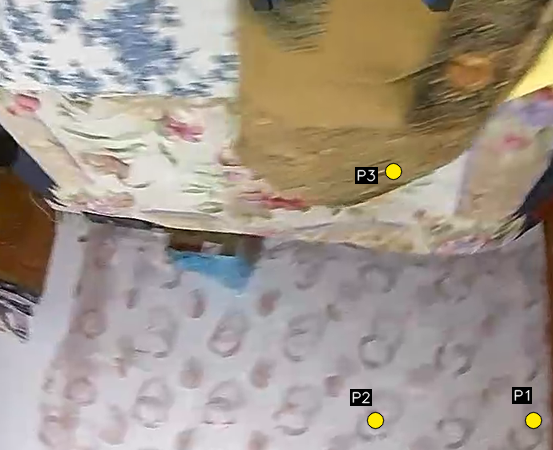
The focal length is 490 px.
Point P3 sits 0.3 m from the camera.
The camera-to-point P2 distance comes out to 1.9 m.
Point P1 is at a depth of 1.8 m.
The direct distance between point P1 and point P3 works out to 2.0 m.
